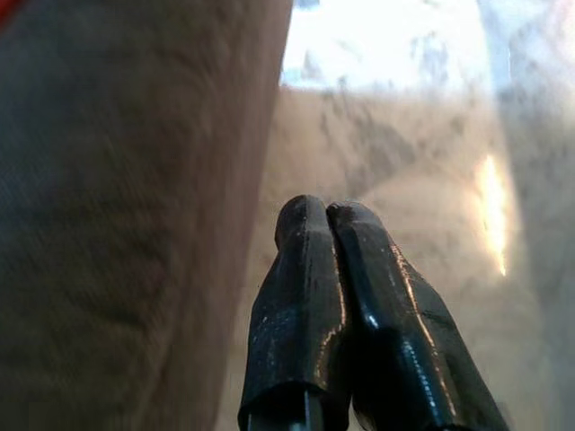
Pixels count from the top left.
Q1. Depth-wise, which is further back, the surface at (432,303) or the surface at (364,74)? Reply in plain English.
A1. Measured from the camera, the farther of the surface at (432,303) and the surface at (364,74) is the surface at (364,74).

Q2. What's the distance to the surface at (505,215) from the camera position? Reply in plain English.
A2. The photo places the surface at (505,215) at a depth of 75.6 cm.

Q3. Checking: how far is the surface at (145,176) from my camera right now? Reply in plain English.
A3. The camera is separated from the surface at (145,176) by 21.7 cm.

